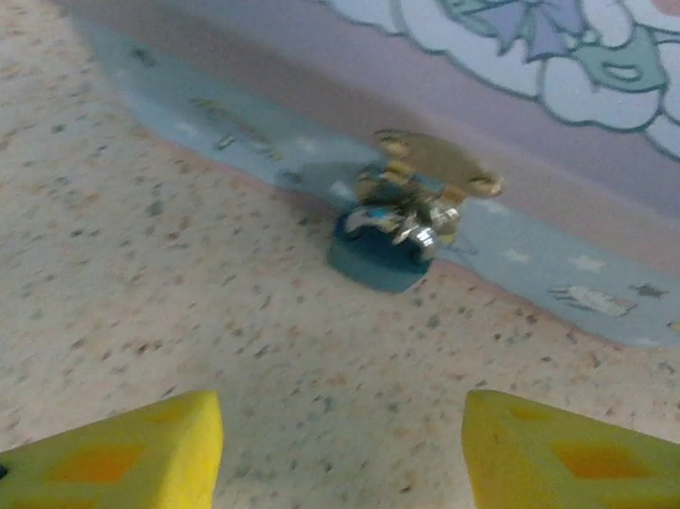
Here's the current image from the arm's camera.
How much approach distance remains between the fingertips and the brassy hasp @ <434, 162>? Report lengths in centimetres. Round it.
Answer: 1cm.
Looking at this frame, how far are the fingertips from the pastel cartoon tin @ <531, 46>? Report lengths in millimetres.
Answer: 72mm.
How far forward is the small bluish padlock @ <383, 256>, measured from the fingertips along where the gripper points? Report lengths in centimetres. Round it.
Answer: 3cm.
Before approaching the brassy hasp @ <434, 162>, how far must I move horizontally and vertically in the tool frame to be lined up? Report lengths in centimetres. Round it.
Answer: Right: 1cm, up: 5cm.
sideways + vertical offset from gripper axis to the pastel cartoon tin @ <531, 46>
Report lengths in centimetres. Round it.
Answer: Right: 3cm, up: 7cm.
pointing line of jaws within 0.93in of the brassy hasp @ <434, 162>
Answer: No.
